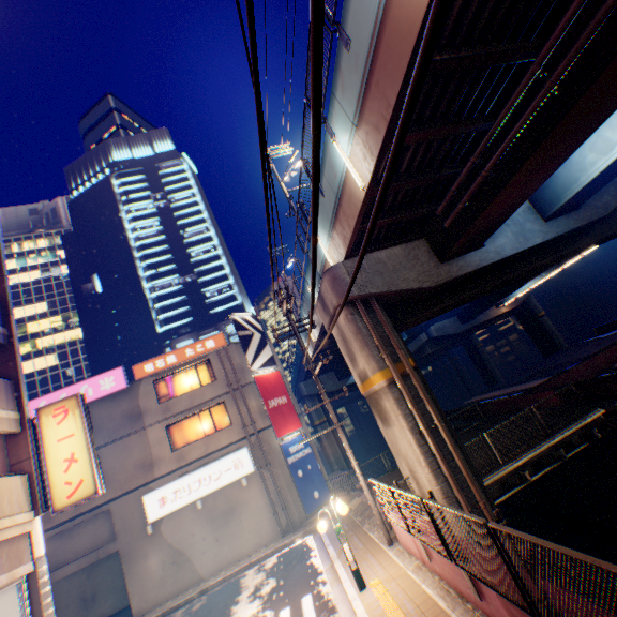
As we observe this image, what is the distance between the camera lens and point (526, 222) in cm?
1407

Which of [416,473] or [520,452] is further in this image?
[520,452]

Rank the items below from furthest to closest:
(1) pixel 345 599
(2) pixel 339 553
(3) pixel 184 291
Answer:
(3) pixel 184 291 > (2) pixel 339 553 > (1) pixel 345 599

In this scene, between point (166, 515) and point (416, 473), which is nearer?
point (416, 473)

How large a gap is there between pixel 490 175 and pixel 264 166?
28.6 ft

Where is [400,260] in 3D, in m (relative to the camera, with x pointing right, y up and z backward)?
(3.51, 1.83, -12.92)

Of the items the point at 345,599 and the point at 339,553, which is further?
the point at 339,553

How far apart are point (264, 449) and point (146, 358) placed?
36050 mm

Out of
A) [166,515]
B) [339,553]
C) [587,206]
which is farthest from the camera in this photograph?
[166,515]

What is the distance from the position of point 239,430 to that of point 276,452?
270 centimetres

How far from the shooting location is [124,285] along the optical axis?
54.4m

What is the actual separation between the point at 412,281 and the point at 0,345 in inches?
592

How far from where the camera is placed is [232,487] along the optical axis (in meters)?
20.5

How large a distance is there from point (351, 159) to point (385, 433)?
1013cm

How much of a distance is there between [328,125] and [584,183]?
9870mm

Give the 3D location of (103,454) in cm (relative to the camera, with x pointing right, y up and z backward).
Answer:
(-1193, -850, -2074)

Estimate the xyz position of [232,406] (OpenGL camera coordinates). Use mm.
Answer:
(-4766, -6199, -22190)

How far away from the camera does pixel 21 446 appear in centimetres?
1158

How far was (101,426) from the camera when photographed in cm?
2128

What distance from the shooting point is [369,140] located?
8.25 meters

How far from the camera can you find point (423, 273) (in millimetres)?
12783

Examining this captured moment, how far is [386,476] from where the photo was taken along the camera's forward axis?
2067cm

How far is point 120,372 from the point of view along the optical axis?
877 inches
